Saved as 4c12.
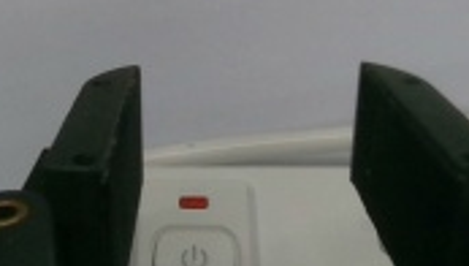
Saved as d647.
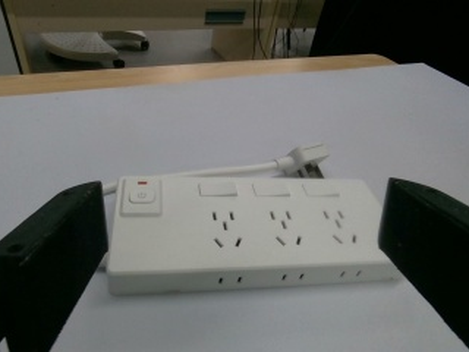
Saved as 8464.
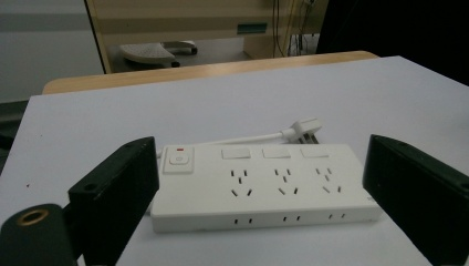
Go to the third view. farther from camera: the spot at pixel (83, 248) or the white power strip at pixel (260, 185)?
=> the white power strip at pixel (260, 185)
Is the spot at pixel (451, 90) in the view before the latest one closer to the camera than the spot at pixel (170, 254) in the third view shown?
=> no
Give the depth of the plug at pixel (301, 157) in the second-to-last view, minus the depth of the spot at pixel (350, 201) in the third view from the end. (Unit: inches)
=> 5.8 inches
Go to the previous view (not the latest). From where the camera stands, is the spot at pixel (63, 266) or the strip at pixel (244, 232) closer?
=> the spot at pixel (63, 266)
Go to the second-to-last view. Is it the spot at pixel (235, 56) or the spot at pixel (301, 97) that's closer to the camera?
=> the spot at pixel (301, 97)
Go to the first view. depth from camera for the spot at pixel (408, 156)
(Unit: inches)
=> approx. 3.4 inches
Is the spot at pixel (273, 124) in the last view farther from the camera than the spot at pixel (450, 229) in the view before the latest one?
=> yes
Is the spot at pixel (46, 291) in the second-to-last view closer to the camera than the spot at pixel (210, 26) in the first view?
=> yes
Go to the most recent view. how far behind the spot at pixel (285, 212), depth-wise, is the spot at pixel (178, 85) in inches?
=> approx. 7.8 inches
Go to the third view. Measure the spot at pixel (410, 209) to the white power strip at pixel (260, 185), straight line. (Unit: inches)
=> approx. 6.1 inches
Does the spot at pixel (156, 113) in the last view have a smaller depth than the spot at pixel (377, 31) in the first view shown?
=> no
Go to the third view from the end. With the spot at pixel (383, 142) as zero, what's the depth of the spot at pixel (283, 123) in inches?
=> approx. 3.8 inches
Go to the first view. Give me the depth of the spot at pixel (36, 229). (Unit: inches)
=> approx. 2.7 inches
